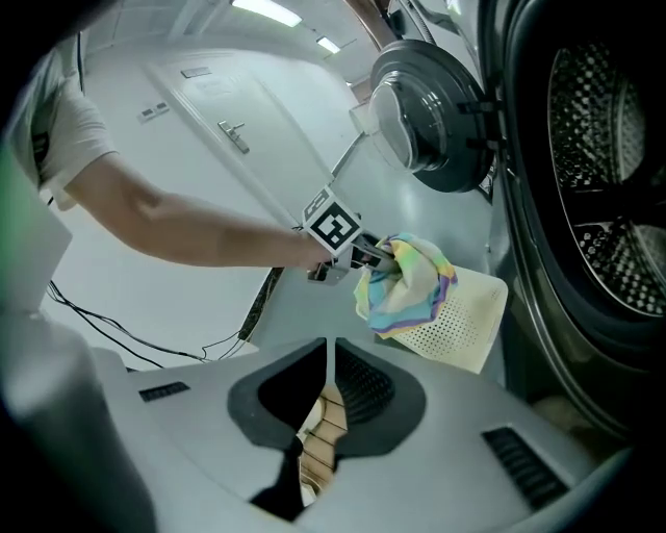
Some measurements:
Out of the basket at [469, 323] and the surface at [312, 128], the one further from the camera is the surface at [312, 128].
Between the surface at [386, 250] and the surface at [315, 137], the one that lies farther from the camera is the surface at [315, 137].
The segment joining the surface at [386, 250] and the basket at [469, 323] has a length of 40.9 centimetres.
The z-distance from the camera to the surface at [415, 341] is 45.0 centimetres.
